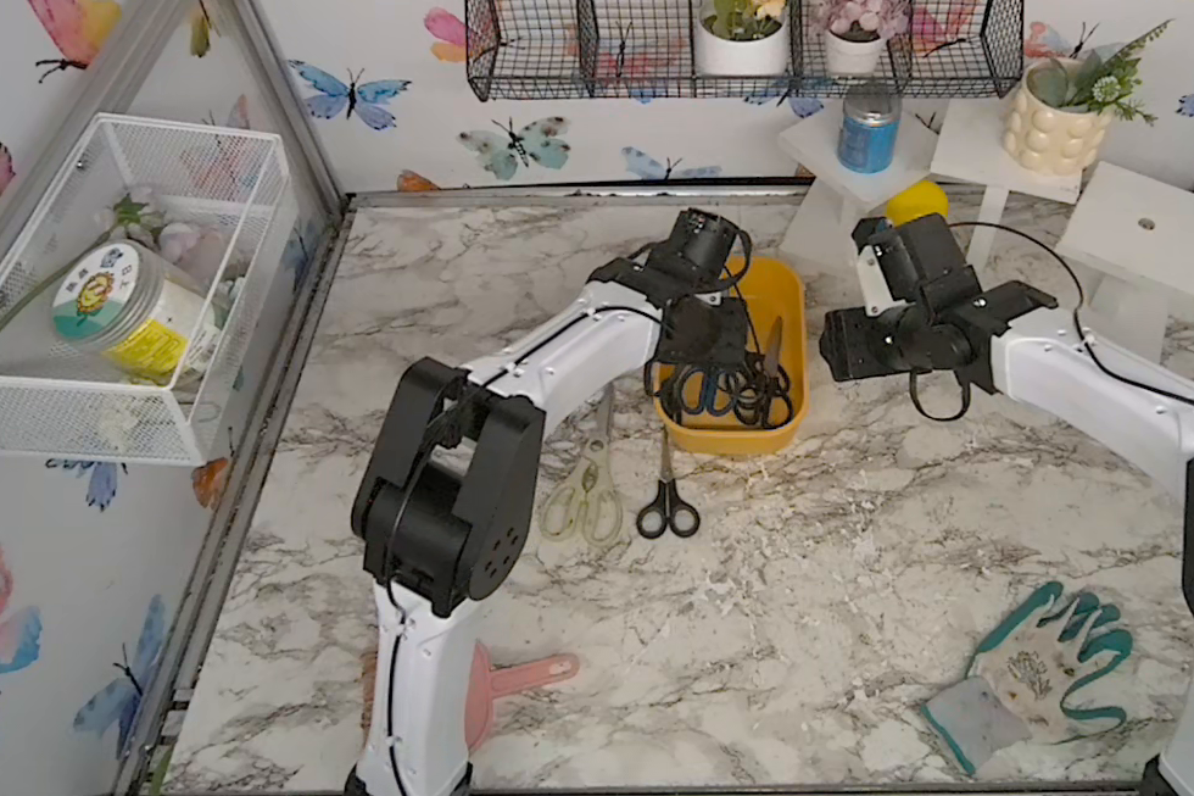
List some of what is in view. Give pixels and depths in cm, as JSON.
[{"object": "succulent in cream bubble pot", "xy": [1061, 111], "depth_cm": 87.9}, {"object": "green white work glove", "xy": [1019, 684], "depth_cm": 82.8}, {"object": "purple flowers in white pot", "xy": [855, 7], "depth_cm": 89.7}, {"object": "round green labelled tin", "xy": [143, 311], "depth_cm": 64.4}]
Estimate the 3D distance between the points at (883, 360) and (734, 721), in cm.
35.2
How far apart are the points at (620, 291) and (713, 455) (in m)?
0.342
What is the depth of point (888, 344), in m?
0.808
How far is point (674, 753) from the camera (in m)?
0.809
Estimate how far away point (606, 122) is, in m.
1.204
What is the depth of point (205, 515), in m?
0.996
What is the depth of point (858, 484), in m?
0.979
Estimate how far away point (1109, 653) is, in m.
0.842
